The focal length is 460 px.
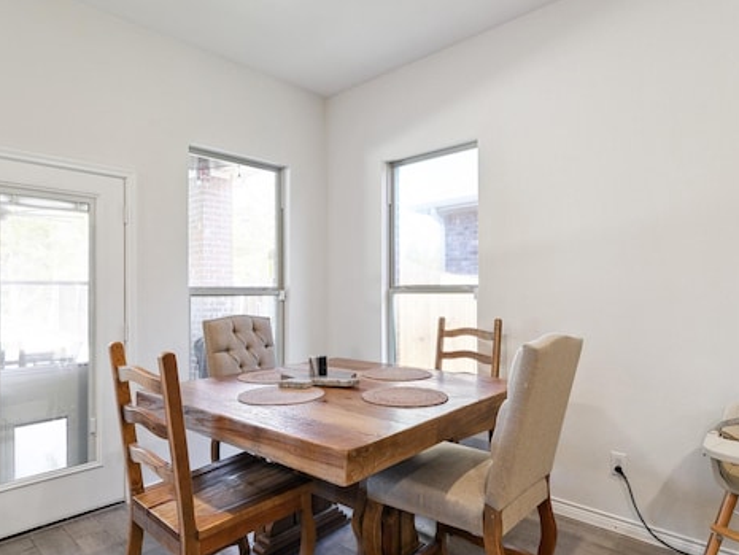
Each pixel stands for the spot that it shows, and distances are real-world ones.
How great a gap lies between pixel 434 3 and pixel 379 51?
0.61 metres

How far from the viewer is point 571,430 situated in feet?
8.29

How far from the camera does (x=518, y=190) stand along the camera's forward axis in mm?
2778

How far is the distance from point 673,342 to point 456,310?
4.24 feet

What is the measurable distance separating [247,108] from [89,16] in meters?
1.04

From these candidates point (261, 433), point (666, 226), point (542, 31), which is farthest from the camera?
point (542, 31)

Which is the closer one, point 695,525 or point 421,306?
point 695,525

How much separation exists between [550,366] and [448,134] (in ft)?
6.99

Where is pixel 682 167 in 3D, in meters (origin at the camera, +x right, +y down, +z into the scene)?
(1.50, -0.52, 2.22)

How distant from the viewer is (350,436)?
1.33m

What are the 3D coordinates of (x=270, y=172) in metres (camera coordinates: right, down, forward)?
(-0.78, -0.83, 3.73)

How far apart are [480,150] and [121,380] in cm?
238

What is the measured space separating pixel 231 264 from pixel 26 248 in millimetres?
1240

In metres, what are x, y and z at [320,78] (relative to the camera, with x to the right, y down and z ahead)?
(-0.38, -1.53, 3.66)

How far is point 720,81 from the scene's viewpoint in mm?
2130

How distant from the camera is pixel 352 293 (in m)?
3.73

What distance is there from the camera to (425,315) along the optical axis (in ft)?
11.0

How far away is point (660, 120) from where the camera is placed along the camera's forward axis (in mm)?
2289

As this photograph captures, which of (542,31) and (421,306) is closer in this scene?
(542,31)

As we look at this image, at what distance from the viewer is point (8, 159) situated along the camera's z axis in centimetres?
240

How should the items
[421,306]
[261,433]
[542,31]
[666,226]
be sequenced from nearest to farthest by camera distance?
[261,433]
[666,226]
[542,31]
[421,306]

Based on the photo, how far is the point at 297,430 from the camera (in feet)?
4.57

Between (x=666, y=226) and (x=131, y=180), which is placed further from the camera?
(x=131, y=180)
